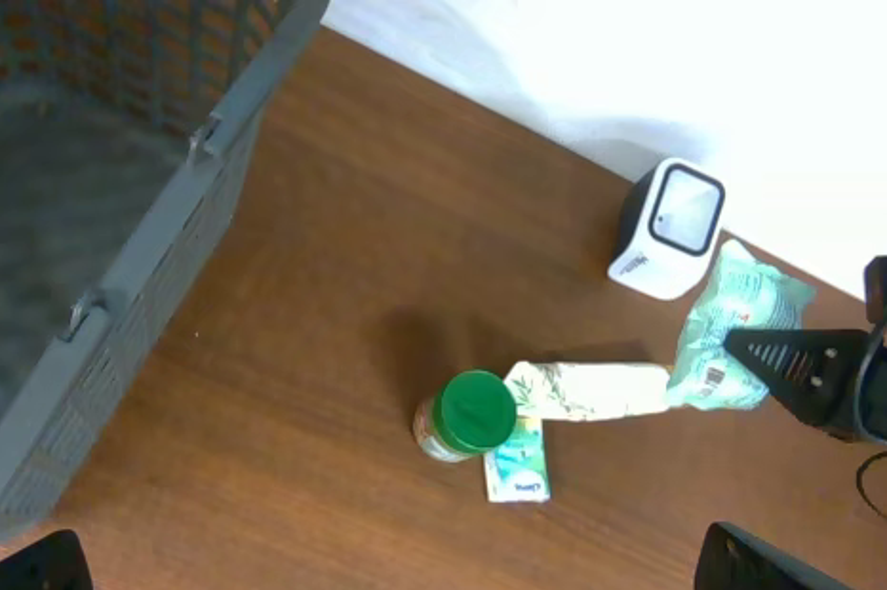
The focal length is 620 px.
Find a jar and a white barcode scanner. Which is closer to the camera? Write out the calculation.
Jar: pixel (465, 417), depth ≈ 50.0 cm
White barcode scanner: pixel (676, 198), depth ≈ 64.2 cm
Comparison: 50.0 < 64.2
Closer: jar
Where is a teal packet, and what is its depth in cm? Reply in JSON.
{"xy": [752, 297], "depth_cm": 46.4}
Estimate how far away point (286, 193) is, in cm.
61.2
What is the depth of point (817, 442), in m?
0.692
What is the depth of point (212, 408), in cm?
53.1
